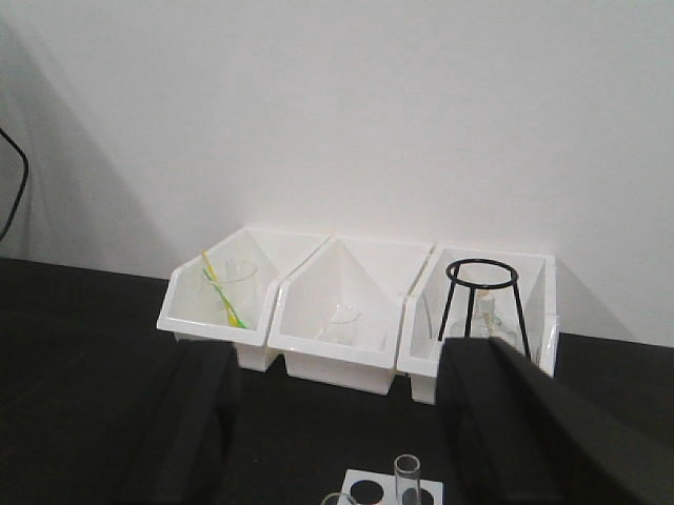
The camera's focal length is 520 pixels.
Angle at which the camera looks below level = 21°
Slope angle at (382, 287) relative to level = 84°
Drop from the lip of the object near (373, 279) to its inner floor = 11.1cm
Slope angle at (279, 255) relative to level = 86°
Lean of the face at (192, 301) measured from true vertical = 12°
